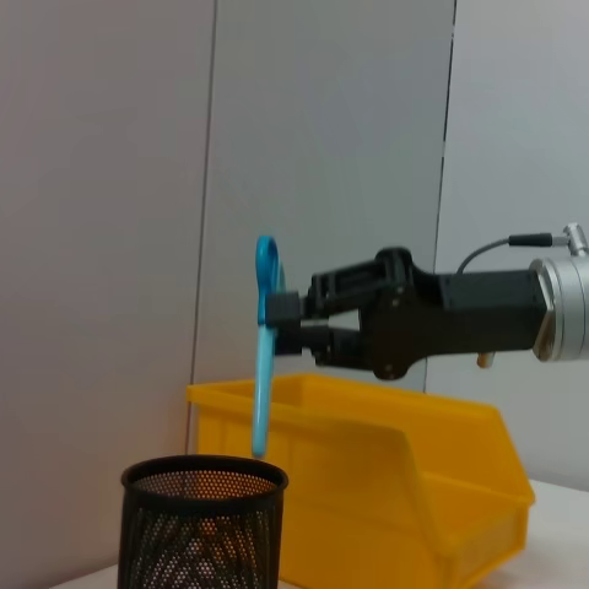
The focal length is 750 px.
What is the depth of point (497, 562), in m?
0.496
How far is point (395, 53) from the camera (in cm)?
79.7
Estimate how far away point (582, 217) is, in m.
0.838
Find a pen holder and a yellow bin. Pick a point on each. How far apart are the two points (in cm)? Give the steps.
Pen holder: pixel (203, 515), depth ≈ 34.1 cm
Yellow bin: pixel (410, 496), depth ≈ 44.2 cm
Gap in the image plane ≈ 10.2 cm
Depth gap = 44.2 − 34.1 = 10.1 cm
Straight-line distance = √(gap in the image plane² + depth gap²) = √(10.2² + 10.1²) = 14.4 cm
